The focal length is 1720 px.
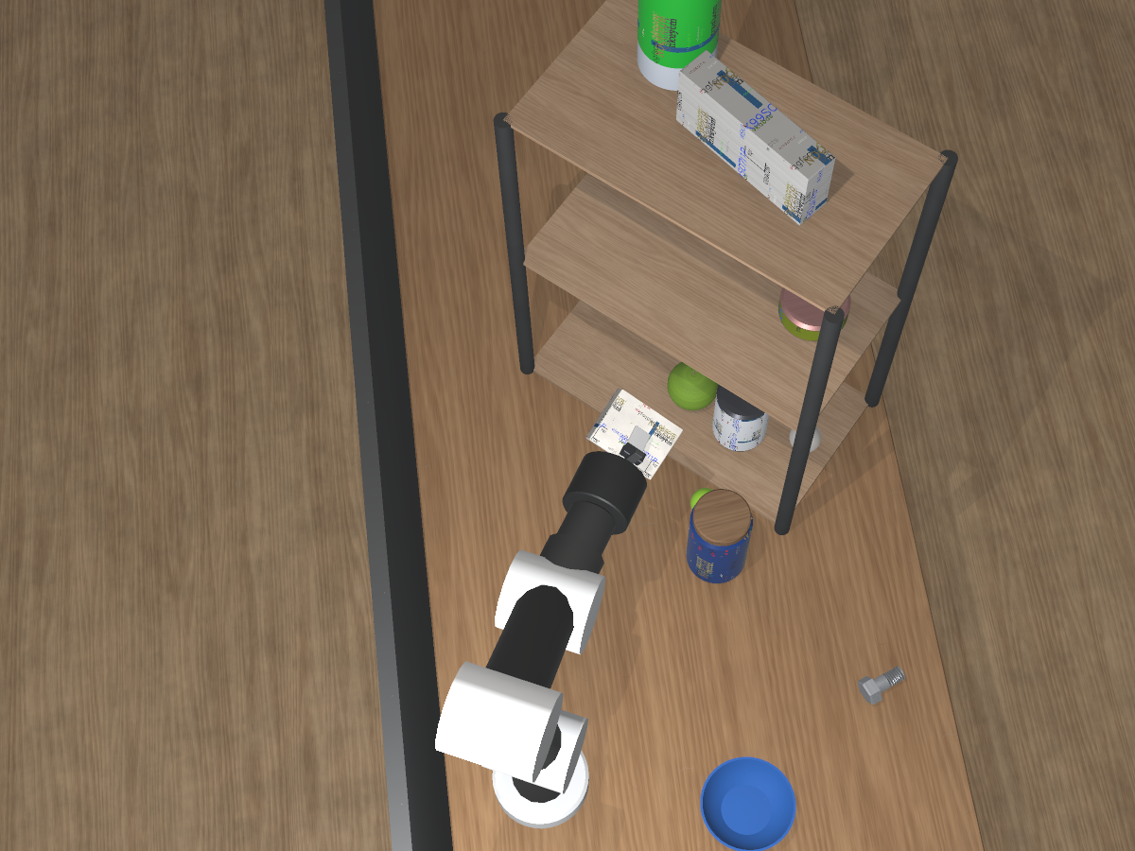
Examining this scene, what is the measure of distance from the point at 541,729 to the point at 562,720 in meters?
0.34

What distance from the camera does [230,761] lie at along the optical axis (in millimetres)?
2916

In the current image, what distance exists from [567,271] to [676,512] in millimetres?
391

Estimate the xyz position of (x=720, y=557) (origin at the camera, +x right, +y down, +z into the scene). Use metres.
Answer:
(0.194, 0.167, 2.187)

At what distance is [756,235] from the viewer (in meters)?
1.81

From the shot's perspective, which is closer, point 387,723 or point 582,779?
point 387,723

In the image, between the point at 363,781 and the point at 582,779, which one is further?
the point at 363,781

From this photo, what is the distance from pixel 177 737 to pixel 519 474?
37.57 inches

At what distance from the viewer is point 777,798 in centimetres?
215.0

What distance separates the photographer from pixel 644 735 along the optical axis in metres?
2.20

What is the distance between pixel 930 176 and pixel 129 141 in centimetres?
207.2

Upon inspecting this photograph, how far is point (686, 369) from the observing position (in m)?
2.34

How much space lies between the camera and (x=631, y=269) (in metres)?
2.14

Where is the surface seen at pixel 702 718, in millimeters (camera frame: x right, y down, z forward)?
(173, 375, 2208)

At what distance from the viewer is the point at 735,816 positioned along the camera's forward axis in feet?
7.05

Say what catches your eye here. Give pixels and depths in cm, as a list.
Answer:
- bolt [880, 685]: 219.5 cm
- box [754, 137]: 176.1 cm

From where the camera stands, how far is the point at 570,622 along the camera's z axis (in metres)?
1.86
